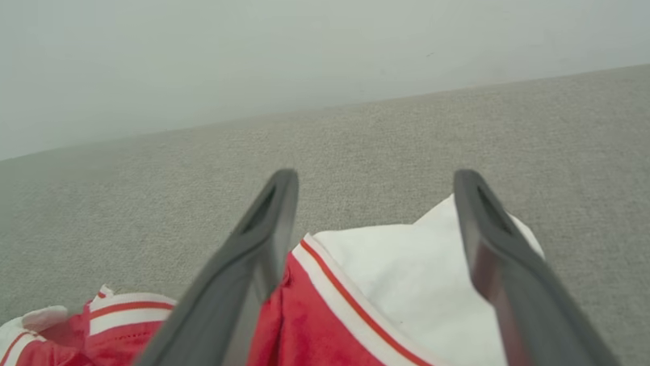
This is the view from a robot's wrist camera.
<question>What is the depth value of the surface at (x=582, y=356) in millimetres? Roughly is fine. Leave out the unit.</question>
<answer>59</answer>
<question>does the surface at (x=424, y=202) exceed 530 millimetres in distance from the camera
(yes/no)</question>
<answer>No</answer>
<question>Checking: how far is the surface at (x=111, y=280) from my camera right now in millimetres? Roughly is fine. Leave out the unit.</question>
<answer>304</answer>
